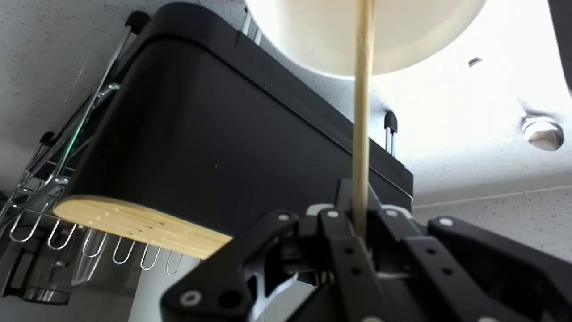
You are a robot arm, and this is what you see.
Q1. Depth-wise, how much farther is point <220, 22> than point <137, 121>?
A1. 40 millimeters

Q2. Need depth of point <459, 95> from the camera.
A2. 326 millimeters

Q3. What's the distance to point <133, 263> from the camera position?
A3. 980 millimeters

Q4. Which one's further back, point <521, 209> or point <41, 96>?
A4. Point <521, 209>

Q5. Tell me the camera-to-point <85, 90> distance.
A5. 396 millimeters

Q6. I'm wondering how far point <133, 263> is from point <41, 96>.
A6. 693 millimeters

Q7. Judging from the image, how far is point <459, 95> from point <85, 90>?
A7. 422 millimeters

